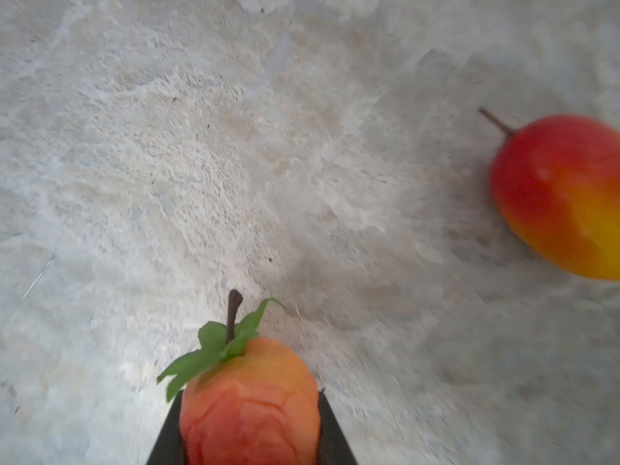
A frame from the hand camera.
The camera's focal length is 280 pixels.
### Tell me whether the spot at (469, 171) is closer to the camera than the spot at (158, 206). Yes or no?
No

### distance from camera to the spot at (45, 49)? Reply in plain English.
Looking through the camera, the spot at (45, 49) is about 0.133 m away.

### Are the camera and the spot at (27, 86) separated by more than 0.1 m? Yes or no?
Yes

